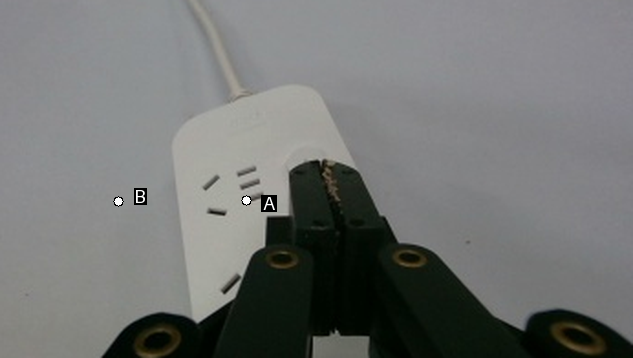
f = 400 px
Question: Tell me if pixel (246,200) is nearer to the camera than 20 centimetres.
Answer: yes

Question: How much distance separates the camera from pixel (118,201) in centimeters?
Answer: 19.5 centimetres

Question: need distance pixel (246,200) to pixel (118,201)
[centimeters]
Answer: 8.9 centimetres

